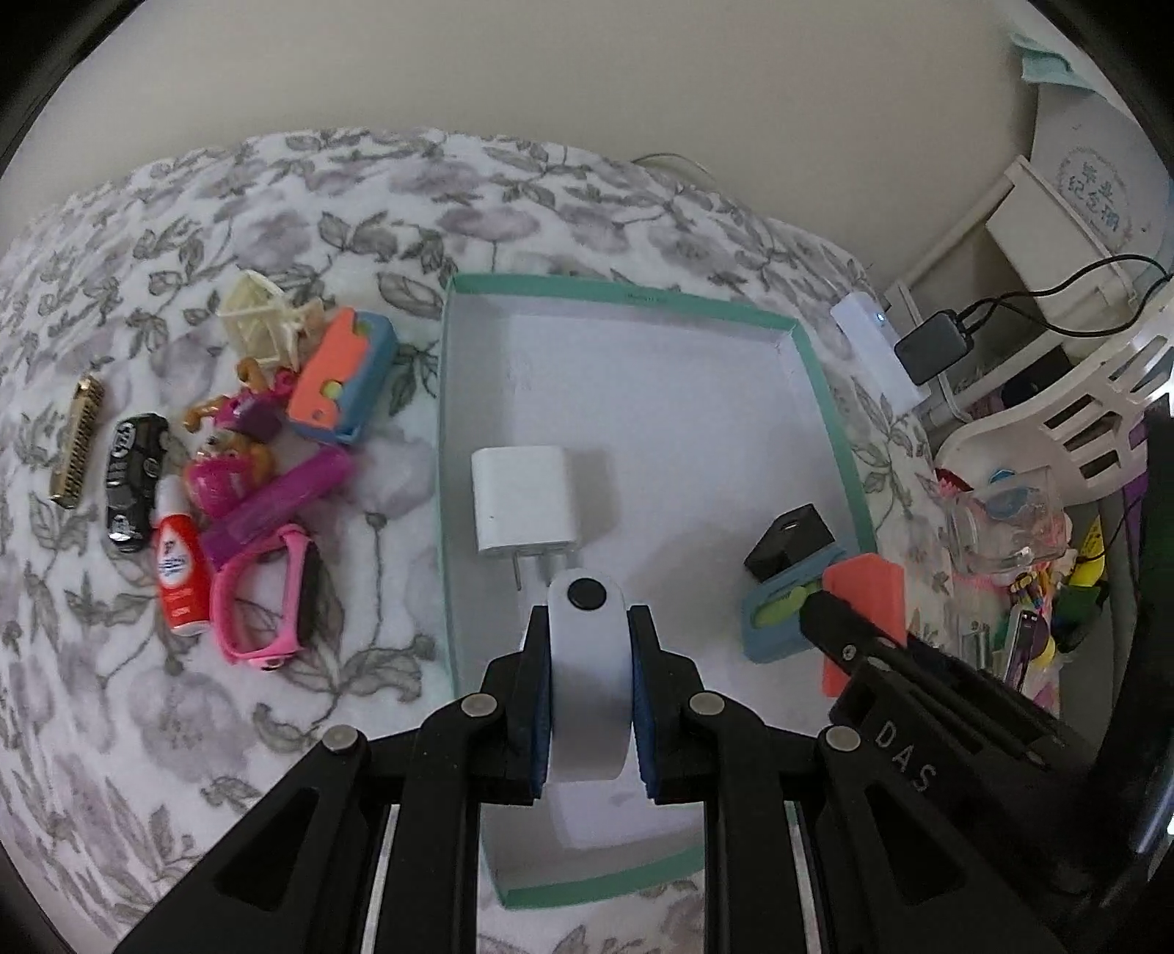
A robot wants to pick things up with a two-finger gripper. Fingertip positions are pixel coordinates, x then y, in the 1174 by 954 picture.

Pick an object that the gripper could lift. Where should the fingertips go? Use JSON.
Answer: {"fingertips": [[471, 437], [570, 592]]}

